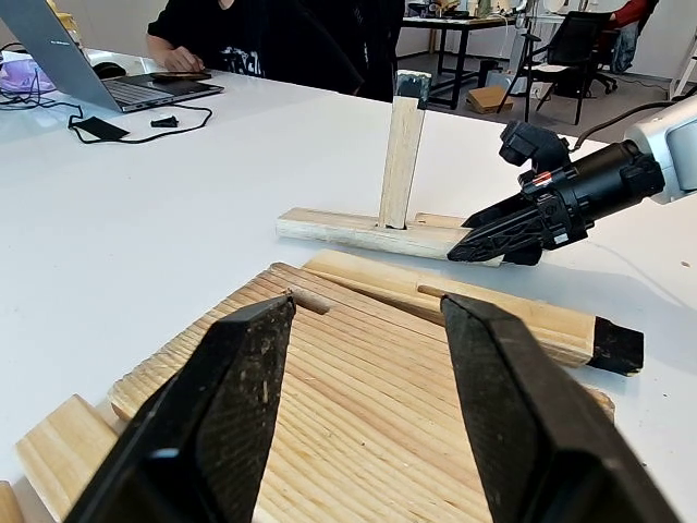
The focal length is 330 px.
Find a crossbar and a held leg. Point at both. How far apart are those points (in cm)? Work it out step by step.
Crossbar: pixel (402, 151), depth: about 28.3 cm
Held leg: pixel (338, 228), depth: about 32.1 cm
Difference across the image: about 8.2 cm
Depth difference = 32.1 - 28.3 = 3.8 cm
Straight-line distance = sqrt(difference across the image^2 + depth difference^2) = sqrt(8.2^2 + 3.8^2) = 9.0 cm
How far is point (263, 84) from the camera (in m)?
0.84
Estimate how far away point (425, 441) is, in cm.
16.3
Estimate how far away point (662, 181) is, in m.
0.23
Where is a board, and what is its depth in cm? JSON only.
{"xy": [350, 393], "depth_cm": 18.2}
